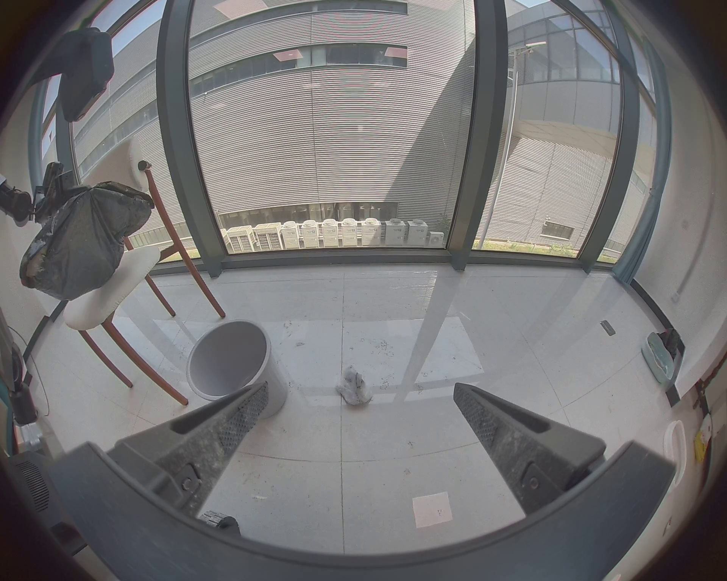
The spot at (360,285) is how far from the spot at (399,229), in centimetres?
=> 41.1 centimetres.
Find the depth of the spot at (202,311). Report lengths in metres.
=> 0.800 metres.
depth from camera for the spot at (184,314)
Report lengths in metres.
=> 0.774 metres.
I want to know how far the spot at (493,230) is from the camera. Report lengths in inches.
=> 42.7 inches.
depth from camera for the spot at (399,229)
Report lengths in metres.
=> 1.078 metres.
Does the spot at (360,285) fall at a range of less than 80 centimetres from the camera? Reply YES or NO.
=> NO.
